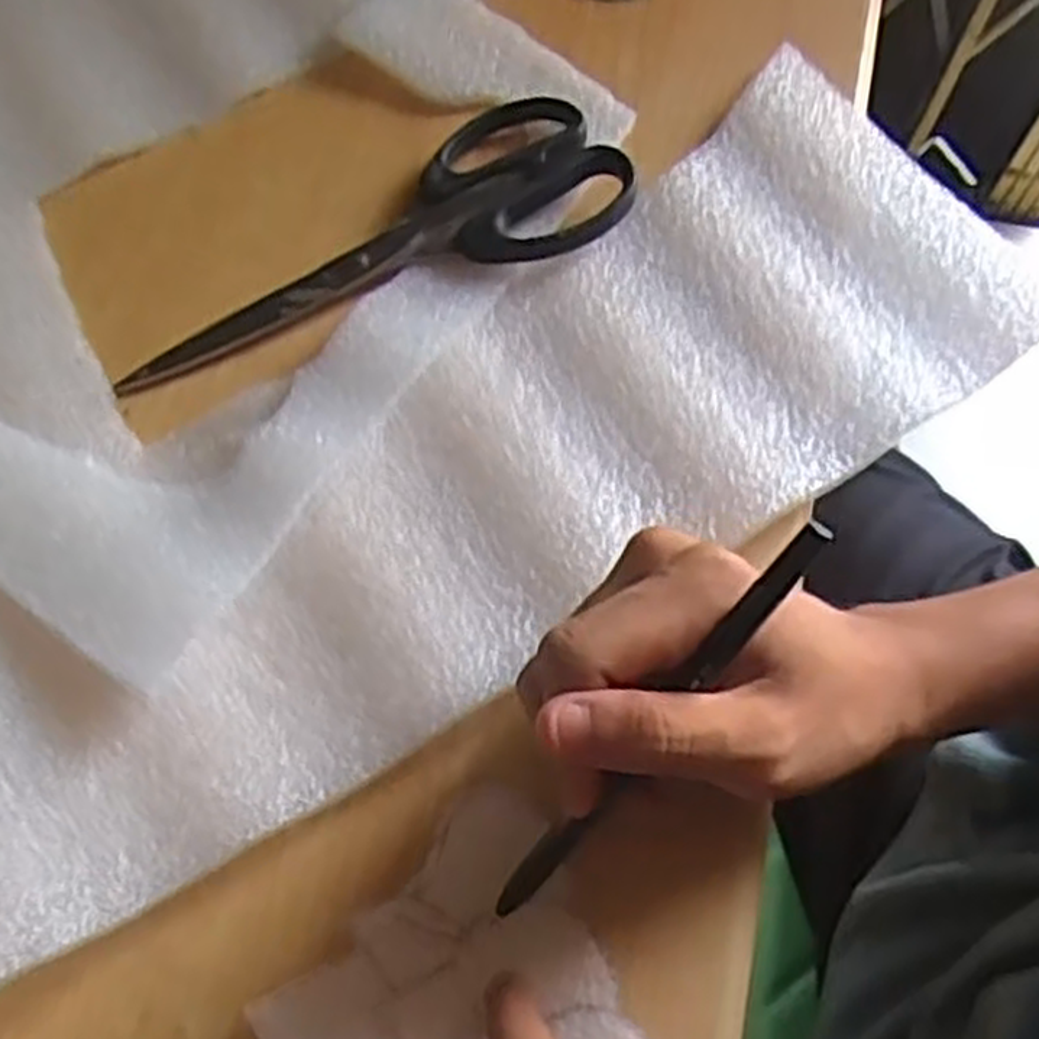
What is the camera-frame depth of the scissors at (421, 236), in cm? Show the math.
Edge pixels: (113, 385), (625, 216)
Actual size across the view ~ 19.8 cm
Size in the image = sqrt((625 - 113)**2 + (385 - 216)**2) = 539 px
Focal length ~ 1110 px
Distance from the camera = focal length * actual size / size in the image = 1110 * 19.8 / 539 = 40.8 cm
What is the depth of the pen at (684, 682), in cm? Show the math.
Edge pixels: (819, 523), (496, 910)
Actual size across the view ~ 13.1 cm
Size in the image = sqrt((819 - 496)**2 + (910 - 523)**2) = 504 px
Distance from the camera = focal length * actual size / size in the image = 1110 * 13.1 / 504 = 28.9 cm
